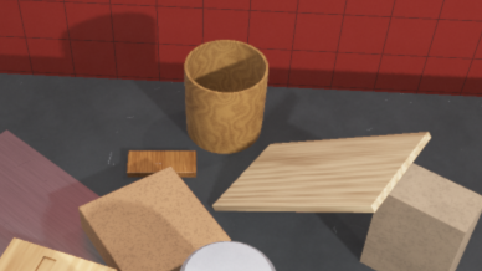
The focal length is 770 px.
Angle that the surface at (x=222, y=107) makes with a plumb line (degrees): 0
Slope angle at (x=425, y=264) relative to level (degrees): 90
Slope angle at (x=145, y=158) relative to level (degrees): 0
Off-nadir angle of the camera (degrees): 46
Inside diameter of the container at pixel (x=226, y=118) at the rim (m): 0.079
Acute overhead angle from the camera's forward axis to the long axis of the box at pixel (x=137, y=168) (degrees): 85
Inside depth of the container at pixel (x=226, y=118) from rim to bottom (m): 0.082
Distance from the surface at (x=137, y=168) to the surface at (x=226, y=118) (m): 0.103
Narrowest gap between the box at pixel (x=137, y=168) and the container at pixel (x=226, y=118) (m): 0.013
